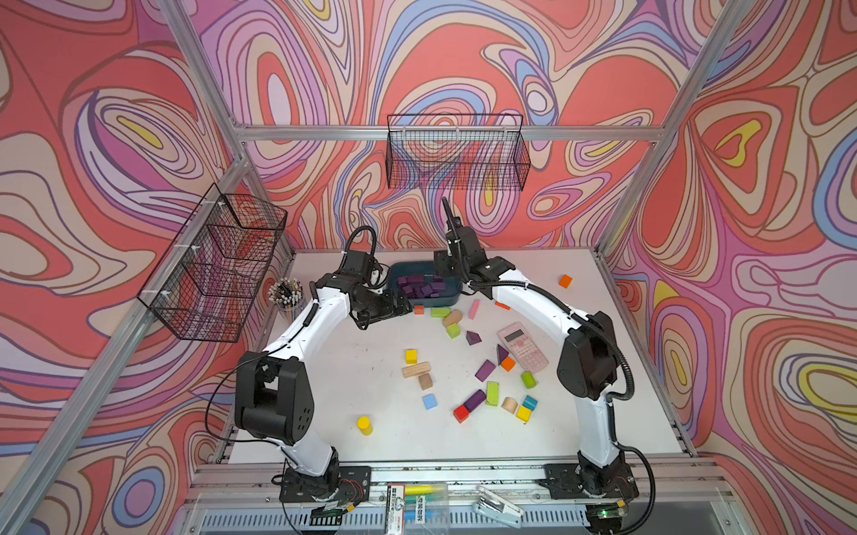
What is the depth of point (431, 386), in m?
0.896
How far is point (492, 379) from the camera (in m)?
0.917
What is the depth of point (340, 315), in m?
0.599
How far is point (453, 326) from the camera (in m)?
0.996
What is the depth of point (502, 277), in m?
0.646
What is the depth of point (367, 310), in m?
0.745
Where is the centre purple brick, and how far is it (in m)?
(487, 368), 0.926 m
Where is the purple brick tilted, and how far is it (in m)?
(419, 292), 1.073 m
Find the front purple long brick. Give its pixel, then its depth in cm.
(479, 396), 86.1 cm
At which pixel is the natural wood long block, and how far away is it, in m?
(423, 368), 0.921 m
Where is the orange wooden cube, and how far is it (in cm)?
(565, 281), 111.7 cm
